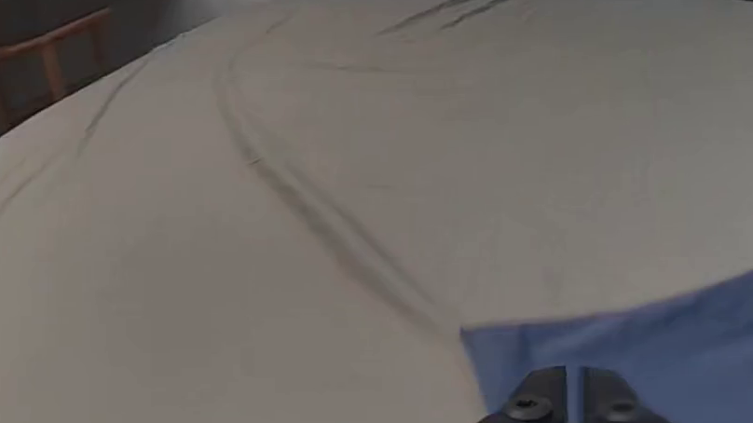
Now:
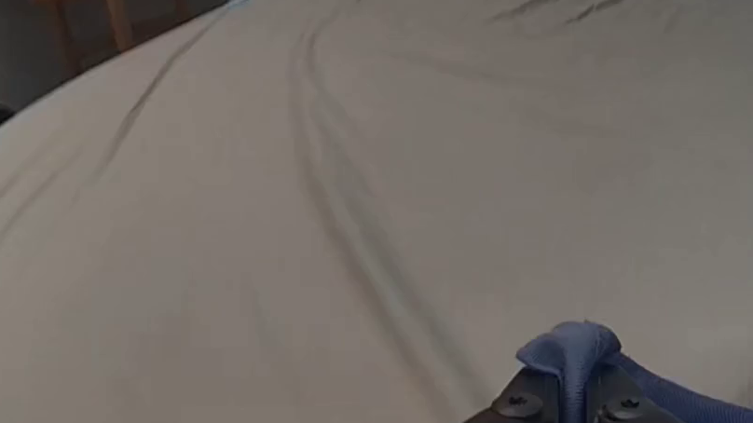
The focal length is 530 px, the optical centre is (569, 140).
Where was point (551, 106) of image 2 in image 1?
[427, 81]
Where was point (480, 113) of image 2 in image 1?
[371, 92]
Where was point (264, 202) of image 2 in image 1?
[207, 164]
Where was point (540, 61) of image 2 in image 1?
[419, 55]
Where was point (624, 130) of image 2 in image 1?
[485, 89]
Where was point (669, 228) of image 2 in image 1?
[516, 138]
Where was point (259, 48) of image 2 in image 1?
[187, 76]
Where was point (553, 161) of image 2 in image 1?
[428, 112]
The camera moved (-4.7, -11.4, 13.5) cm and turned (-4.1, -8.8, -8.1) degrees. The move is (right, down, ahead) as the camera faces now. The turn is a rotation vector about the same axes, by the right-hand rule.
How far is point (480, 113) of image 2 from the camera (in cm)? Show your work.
Match in image 1: (371, 92)
Lens distortion: too large to triangulate
Depth by eye ≈ 56.1 cm
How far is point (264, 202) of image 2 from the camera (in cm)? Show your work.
Match in image 1: (207, 164)
Lens distortion: too large to triangulate
Depth by eye ≈ 40.3 cm
